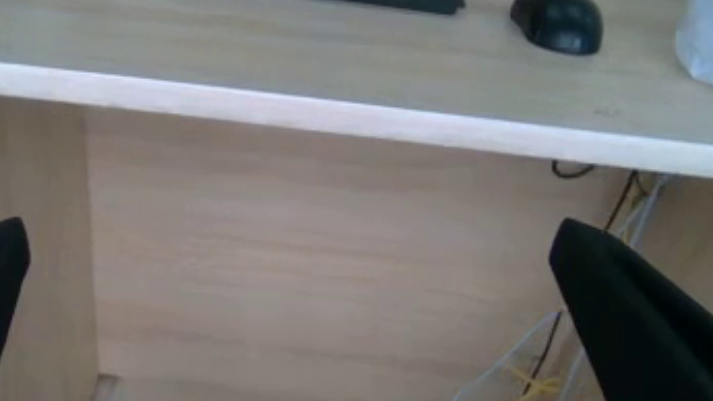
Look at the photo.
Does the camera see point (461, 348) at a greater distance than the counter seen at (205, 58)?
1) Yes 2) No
1
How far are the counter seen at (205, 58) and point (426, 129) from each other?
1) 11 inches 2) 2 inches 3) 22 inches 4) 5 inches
4
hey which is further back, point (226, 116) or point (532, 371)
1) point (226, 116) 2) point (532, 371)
2
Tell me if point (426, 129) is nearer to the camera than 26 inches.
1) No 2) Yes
2
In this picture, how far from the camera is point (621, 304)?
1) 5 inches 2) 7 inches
1
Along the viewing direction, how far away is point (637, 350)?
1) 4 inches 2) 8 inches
1
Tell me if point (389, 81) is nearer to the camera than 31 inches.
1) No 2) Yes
2
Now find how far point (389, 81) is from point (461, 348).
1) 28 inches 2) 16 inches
1
